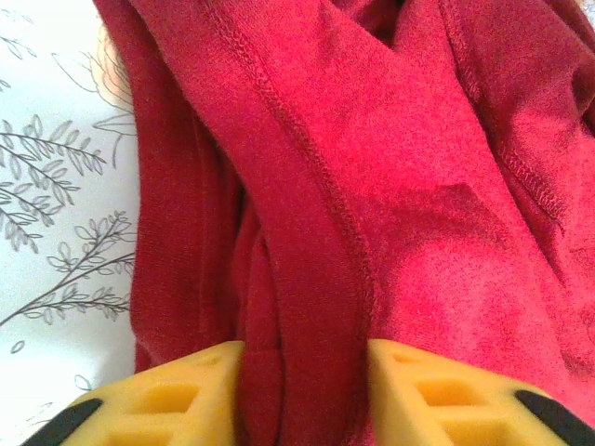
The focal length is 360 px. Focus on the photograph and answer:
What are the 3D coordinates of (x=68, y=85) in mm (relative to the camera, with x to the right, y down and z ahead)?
(-75, -45, 116)

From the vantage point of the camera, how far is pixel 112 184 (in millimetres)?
121

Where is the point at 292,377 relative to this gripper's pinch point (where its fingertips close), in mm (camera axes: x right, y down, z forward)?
(-4, 4, -5)

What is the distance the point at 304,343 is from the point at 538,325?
0.294 feet

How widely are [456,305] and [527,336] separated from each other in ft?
0.122

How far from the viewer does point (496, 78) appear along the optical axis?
0.134 meters

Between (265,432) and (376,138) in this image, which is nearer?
(265,432)

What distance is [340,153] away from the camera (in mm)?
110

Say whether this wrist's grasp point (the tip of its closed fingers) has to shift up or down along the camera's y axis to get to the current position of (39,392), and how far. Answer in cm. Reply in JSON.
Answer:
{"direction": "down", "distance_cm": 1.8}

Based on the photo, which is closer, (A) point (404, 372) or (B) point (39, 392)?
(A) point (404, 372)

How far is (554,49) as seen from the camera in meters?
0.134

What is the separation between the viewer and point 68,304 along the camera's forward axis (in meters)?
0.115

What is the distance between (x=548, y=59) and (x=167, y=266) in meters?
0.155

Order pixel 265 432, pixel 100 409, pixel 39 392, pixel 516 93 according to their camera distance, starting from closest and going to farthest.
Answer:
pixel 100 409
pixel 265 432
pixel 39 392
pixel 516 93

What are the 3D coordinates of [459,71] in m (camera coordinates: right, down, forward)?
(0.061, -0.058, 0.137)

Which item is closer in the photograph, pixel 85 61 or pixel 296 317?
pixel 296 317

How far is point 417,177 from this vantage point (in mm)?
119

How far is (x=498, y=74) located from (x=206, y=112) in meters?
0.107

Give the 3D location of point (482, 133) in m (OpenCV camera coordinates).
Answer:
(0.069, -0.034, 0.135)

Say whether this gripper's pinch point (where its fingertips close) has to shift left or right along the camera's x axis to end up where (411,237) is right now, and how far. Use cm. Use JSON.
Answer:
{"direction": "right", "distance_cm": 3.2}

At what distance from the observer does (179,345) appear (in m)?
0.113

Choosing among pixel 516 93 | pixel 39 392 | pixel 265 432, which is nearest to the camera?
pixel 265 432

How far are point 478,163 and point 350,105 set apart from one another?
55mm

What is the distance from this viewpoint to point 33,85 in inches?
4.42

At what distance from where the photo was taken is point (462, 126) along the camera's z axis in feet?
0.432

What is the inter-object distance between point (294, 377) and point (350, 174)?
60 millimetres

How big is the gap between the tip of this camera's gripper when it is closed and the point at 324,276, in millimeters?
21
